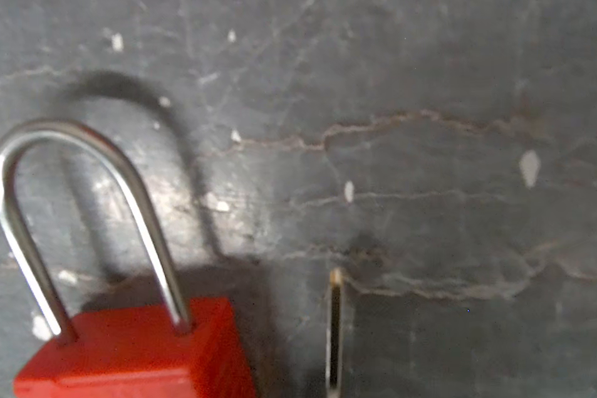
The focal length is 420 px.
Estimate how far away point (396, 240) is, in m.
0.083
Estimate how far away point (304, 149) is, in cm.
7.8
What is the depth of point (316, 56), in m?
0.072
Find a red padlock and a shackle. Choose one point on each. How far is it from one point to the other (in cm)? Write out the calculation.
Red padlock: pixel (139, 393), depth ≈ 7.8 cm
Shackle: pixel (43, 130), depth ≈ 7.5 cm
Offset in the image plane ≈ 4.7 cm
Depth offset = 7.8 − 7.5 = 0.3 cm
Total distance = √(offset in the image plane² + depth offset²) = √(4.7² + 0.3²) = 4.7 cm
